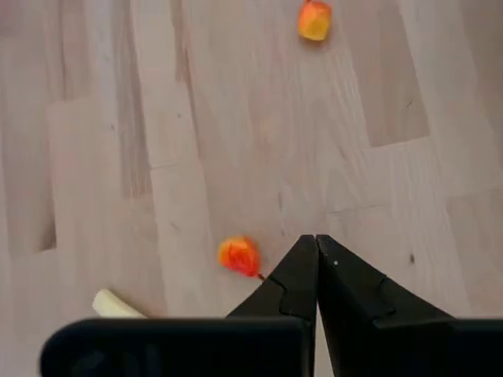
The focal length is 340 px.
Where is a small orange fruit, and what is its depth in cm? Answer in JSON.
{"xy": [314, 21], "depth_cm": 26.9}
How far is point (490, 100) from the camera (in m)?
0.269
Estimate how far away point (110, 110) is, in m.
0.306
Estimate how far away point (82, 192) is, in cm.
30.1
